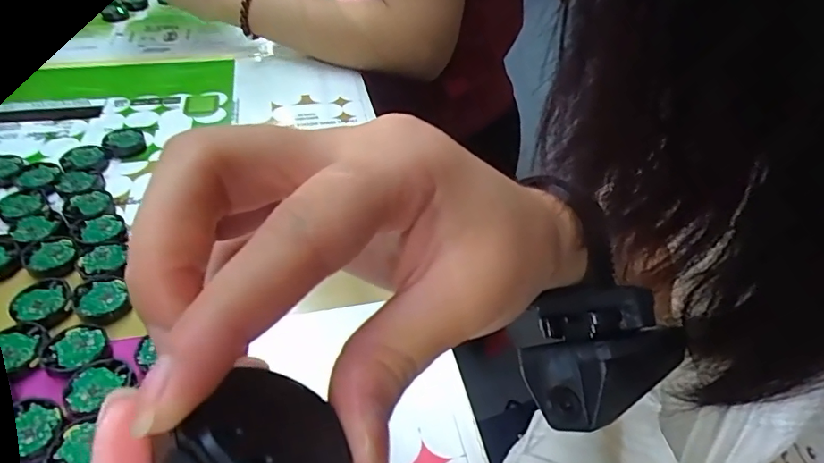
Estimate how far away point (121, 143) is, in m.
0.412
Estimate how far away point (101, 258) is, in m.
0.319
